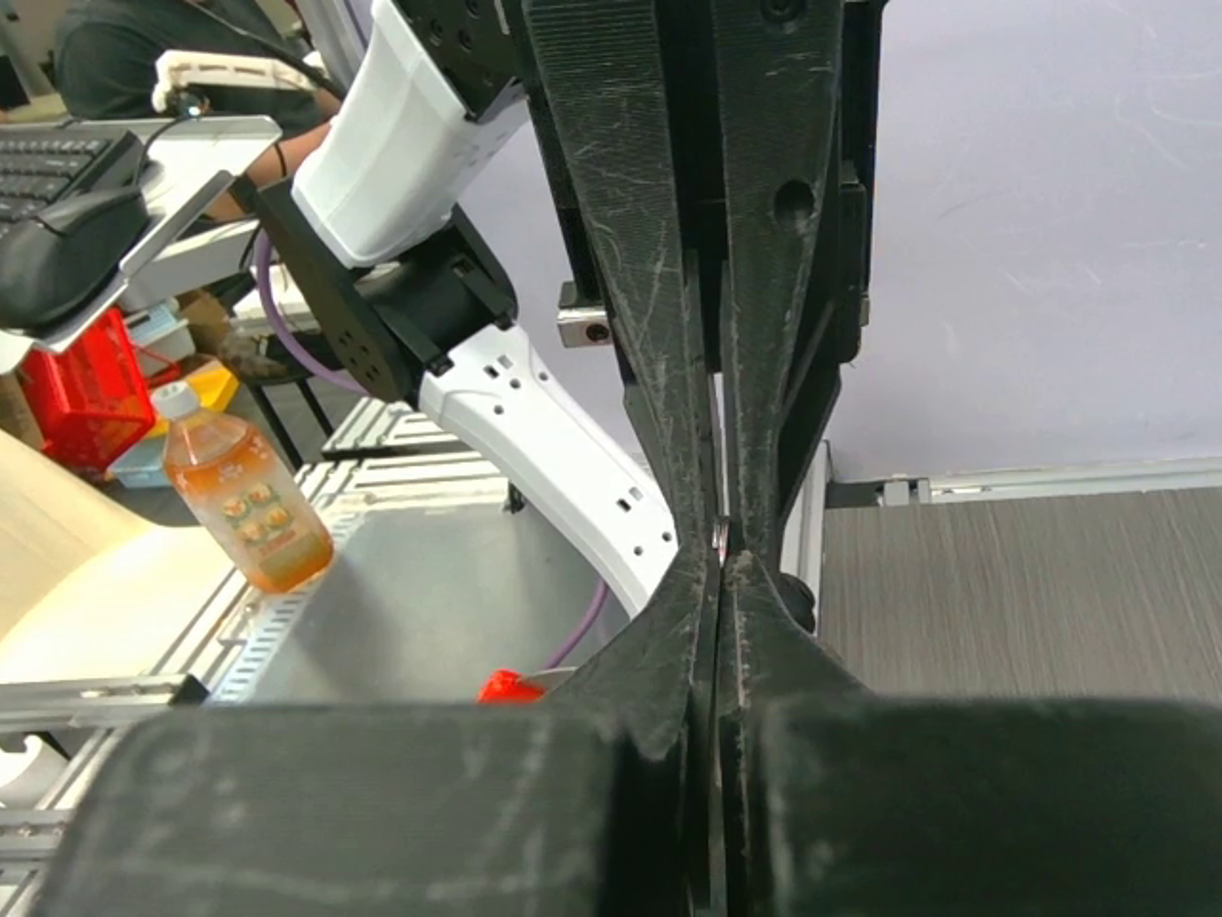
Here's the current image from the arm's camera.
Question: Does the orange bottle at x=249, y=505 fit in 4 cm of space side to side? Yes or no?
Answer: no

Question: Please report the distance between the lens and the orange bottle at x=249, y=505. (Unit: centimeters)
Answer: Estimated at 68.7 cm.

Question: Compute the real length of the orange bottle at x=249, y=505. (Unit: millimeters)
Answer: It comes to about 202 mm.

